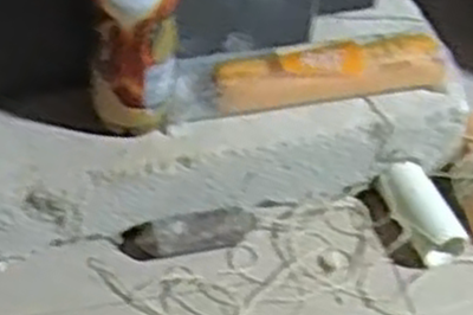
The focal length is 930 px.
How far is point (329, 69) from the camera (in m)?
0.589
